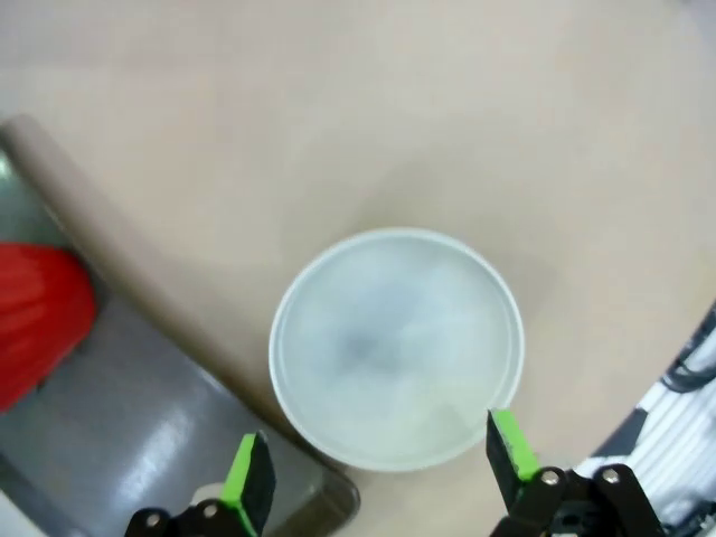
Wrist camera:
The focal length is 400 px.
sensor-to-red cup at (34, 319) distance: 0.149 m
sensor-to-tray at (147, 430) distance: 0.233 m
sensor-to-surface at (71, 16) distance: 0.162 m
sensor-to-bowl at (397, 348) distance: 0.221 m
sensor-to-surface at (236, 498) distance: 0.090 m
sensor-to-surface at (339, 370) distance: 0.219 m
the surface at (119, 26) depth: 0.169 m
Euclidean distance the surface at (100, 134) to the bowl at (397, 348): 0.214 m
